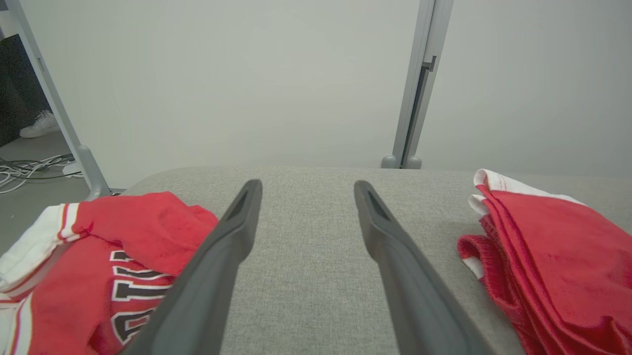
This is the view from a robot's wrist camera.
the surface at (497, 95) distance from viewpoint:
57 centimetres
camera proximity the folded garment at pixel (552, 261) vs the grey post at pixel (419, 83):
the folded garment
depth reading for the surface at (56, 197):
89 centimetres
range the surface at (172, 40) to the folded garment at pixel (552, 261):
75 centimetres
the floor at pixel (49, 198) vs the surface at (412, 60) farther:
the floor at pixel (49, 198)
the surface at (84, 160) depth estimate:
76 centimetres
the surface at (172, 40) z-depth:
56 centimetres
